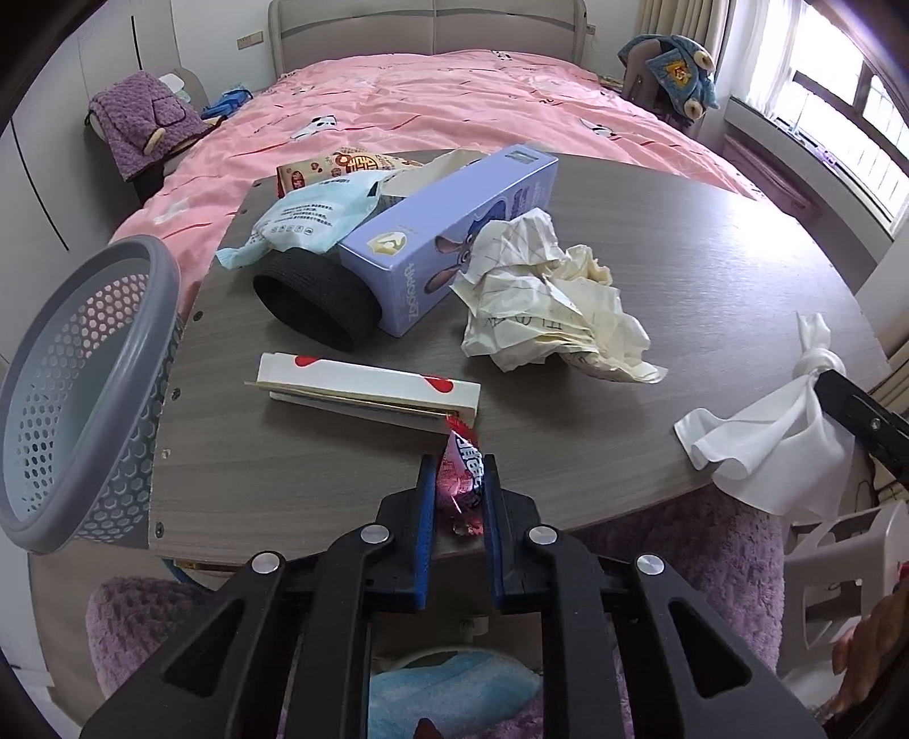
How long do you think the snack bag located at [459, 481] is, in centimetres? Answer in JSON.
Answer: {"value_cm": 4.1}
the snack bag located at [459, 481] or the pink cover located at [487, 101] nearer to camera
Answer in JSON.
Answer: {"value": "snack bag"}
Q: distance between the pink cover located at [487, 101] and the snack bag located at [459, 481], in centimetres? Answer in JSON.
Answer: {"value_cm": 78.2}
